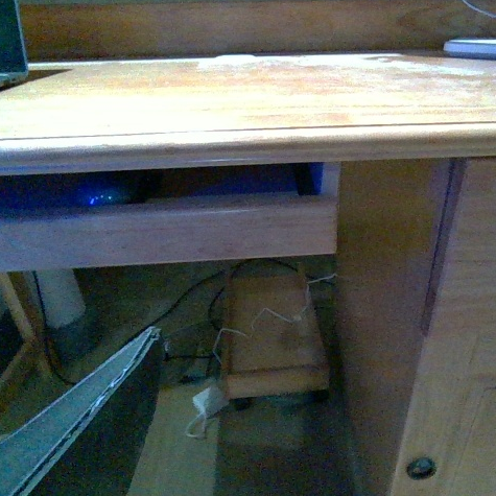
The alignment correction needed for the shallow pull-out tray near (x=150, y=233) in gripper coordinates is 12.2 cm to the left and 8.1 cm down.
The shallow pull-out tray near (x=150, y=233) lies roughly 25.7 cm from the fingertips.
